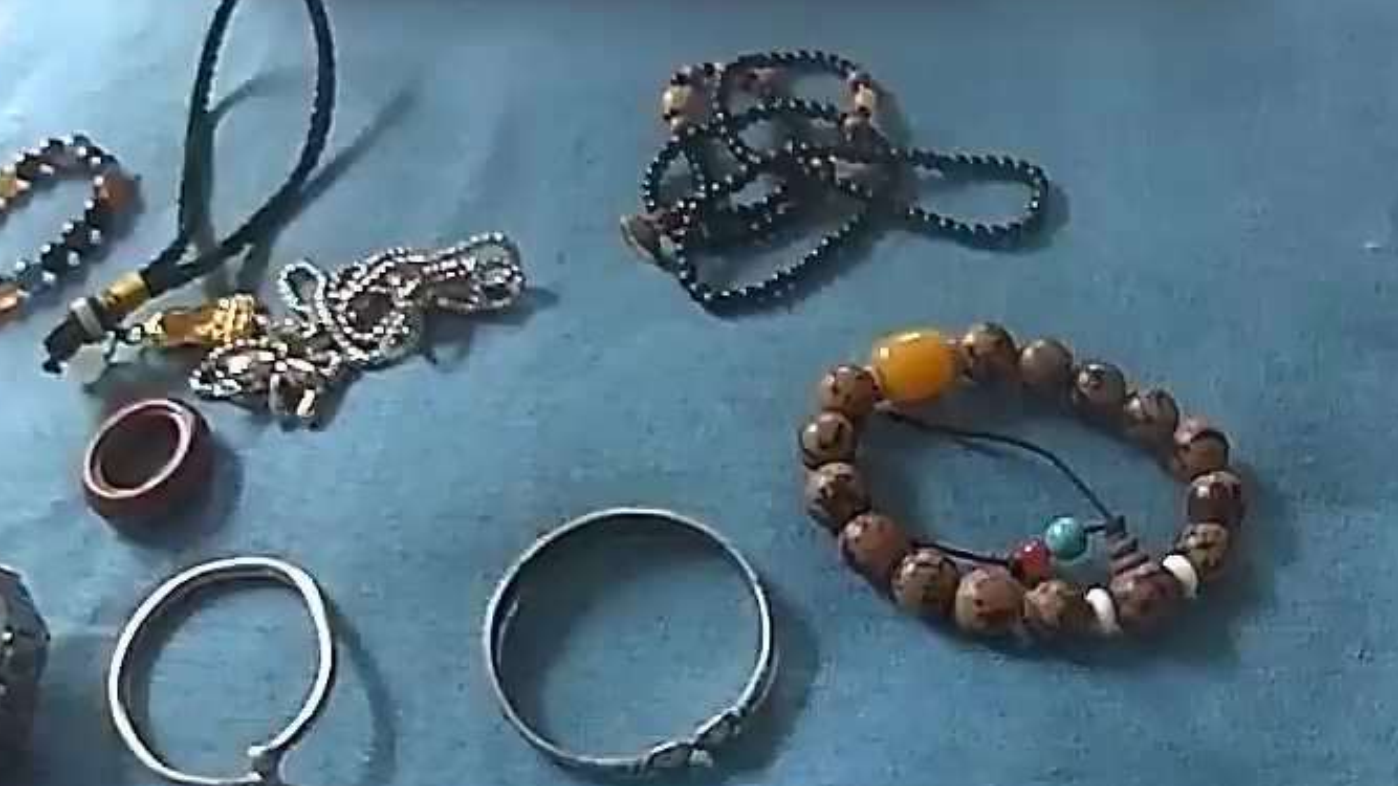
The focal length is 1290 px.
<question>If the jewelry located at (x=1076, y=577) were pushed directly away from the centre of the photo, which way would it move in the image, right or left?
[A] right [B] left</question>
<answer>A</answer>
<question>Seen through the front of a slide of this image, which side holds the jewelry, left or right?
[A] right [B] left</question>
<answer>A</answer>
